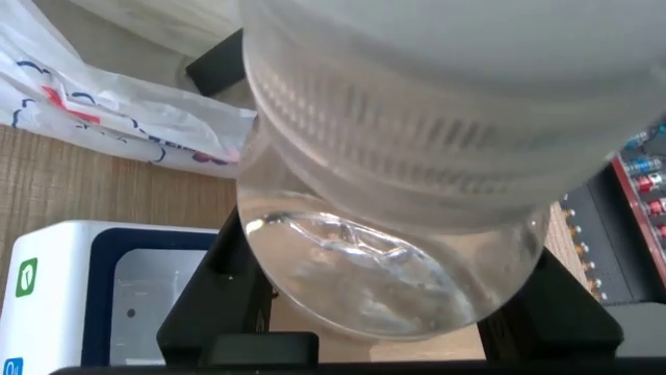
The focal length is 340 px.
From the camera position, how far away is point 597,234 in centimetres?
159.1

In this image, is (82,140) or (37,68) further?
(82,140)

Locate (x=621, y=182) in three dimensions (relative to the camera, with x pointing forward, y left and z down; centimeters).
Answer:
(152.8, -132.4, -1.1)

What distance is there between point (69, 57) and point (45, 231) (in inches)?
3.77

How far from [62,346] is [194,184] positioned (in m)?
0.17

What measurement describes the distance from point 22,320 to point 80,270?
35 mm

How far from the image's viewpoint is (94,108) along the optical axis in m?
0.20

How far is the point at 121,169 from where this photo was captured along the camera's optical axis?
25.7 centimetres

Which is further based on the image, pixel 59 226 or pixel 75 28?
pixel 75 28

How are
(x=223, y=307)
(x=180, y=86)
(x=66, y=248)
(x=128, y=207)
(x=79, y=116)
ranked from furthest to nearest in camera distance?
(x=180, y=86), (x=128, y=207), (x=79, y=116), (x=66, y=248), (x=223, y=307)

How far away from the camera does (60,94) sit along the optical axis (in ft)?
0.63

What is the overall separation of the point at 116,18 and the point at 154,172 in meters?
0.13

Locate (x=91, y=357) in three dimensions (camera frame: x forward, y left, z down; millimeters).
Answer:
(164, 118, 85)

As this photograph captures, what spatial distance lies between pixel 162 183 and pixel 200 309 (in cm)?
24.1

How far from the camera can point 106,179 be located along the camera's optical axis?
24.6 cm

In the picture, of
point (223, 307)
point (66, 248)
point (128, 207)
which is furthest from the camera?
point (128, 207)

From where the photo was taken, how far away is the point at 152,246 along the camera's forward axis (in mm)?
203

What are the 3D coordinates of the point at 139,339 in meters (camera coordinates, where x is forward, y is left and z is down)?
(0.181, 0.103, 0.083)

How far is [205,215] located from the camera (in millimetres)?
310

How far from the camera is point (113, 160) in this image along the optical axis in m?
0.25

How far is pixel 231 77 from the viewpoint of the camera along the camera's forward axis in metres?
0.32

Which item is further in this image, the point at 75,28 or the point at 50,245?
the point at 75,28

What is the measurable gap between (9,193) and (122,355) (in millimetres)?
120
